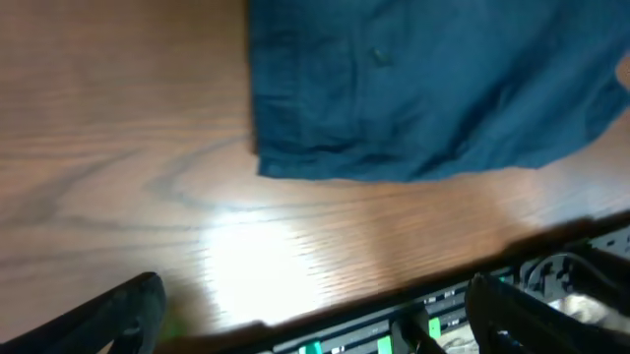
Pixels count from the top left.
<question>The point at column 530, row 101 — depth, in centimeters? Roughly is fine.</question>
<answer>About 34 centimeters</answer>
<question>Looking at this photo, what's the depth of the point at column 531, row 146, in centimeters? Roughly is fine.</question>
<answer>About 36 centimeters</answer>
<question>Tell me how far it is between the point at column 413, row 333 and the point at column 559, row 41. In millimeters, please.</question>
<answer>About 354 millimeters</answer>
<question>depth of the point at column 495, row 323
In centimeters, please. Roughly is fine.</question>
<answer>About 8 centimeters</answer>
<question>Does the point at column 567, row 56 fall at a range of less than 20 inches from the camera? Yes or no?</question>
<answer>Yes</answer>
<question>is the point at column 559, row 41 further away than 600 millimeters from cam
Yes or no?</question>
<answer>No</answer>
